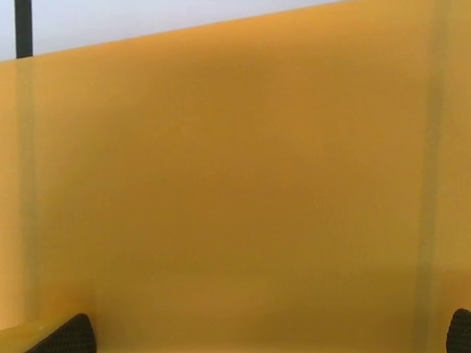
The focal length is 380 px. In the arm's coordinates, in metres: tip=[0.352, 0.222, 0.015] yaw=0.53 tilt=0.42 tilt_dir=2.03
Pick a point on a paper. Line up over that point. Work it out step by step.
Paper: at (272, 198)
Going straight down, the gripper lands at: (269, 324)
Error right in the image ≈ 0.002 m
Error up in the image ≈ 0.033 m
Image right, in the arm's axes = (cos(yaw), sin(yaw)) = (cos(0.53), sin(0.53)) = (0.863, 0.506)
Image up, in the arm's axes = (-sin(yaw), cos(yaw)) = (-0.506, 0.863)
Move = error right * image right + error up * image up = 0.002 * (0.863, 0.506) + 0.033 * (-0.506, 0.863) = (-0.015, 0.029) m
Goal = tip + move = (0.352, 0.222) + (-0.015, 0.029) = (0.337, 0.251) m
Length of the move = sqrt((-0.015)^2 + 0.029^2) = 0.033 m
Lined up already (within 0.02 m)? 0.033 >= 0.02, so no
